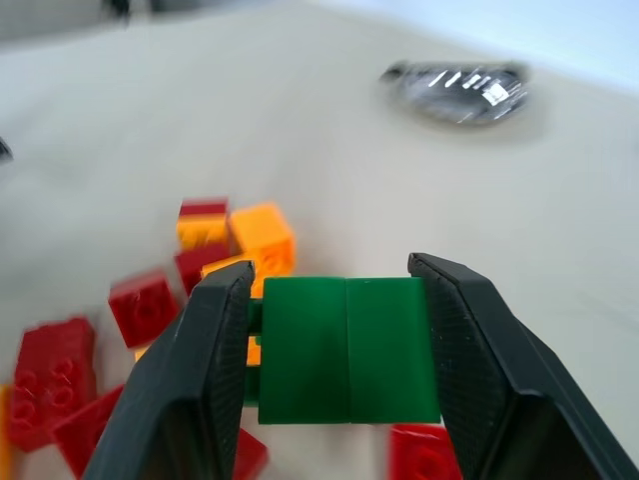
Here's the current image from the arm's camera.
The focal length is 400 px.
Compute the depth of the spot at (x=184, y=233) in camera coordinates. I need it in cm. Answer: 24.3
If I'm looking through this camera, how far away is the green block at pixel (x=347, y=349)? I need it in cm. Answer: 8.5
From this vantage point, how far off is the spot at (x=421, y=403)? I need it in cm. Answer: 8.2
At what distance from the camera does the spot at (x=326, y=407) appear? I need it in cm. Answer: 8.2
Tell me the distance from the camera to the spot at (x=132, y=301). I need it in cm. Answer: 20.4
nearer the camera? the spot at (x=91, y=416) or the spot at (x=415, y=331) Answer: spot at (x=415, y=331)
